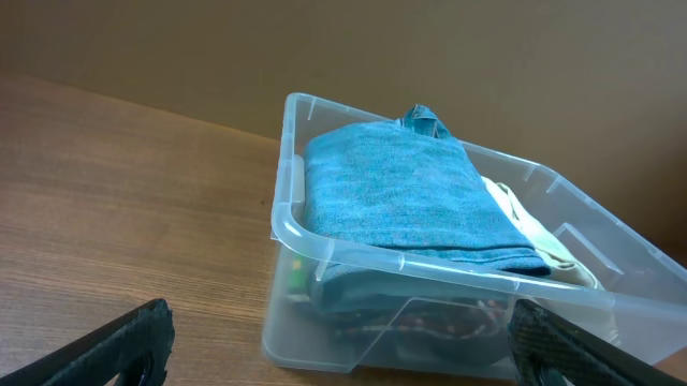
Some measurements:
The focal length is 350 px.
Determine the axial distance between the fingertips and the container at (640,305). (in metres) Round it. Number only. 0.11
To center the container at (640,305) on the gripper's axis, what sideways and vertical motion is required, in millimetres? right 206 / down 104
